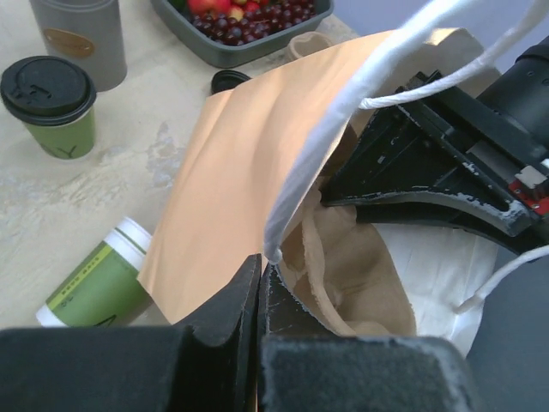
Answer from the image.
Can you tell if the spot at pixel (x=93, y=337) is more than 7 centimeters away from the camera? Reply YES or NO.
NO
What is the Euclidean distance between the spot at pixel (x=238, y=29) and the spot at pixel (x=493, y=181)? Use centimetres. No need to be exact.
about 56 centimeters
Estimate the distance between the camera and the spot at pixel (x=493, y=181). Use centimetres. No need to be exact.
about 15 centimeters
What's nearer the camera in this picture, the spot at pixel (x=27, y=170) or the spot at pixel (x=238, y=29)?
the spot at pixel (x=27, y=170)
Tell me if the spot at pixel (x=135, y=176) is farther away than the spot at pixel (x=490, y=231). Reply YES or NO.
YES
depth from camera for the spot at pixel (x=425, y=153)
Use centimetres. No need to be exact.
about 18 centimeters
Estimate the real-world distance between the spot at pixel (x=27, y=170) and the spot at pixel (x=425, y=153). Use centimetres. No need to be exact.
about 48 centimeters
